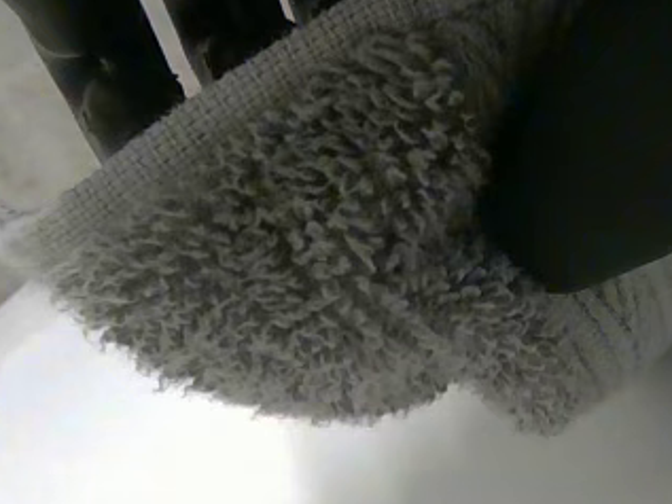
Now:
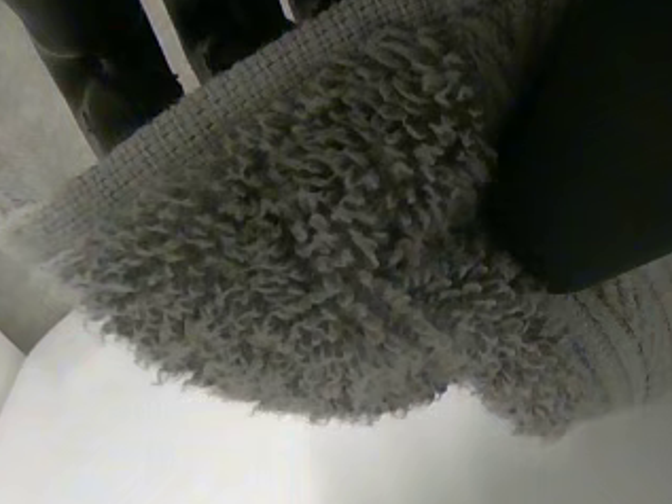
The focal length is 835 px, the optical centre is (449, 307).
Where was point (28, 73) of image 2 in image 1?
out of view
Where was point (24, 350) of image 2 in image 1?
out of view
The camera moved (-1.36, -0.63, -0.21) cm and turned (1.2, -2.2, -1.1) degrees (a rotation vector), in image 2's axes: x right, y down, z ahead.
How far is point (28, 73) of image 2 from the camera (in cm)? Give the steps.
Match in image 1: out of view, so can't triangulate
Depth ≈ 58.0 cm
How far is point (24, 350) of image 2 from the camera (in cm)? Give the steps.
Match in image 1: out of view, so can't triangulate
Depth ≈ 65.0 cm
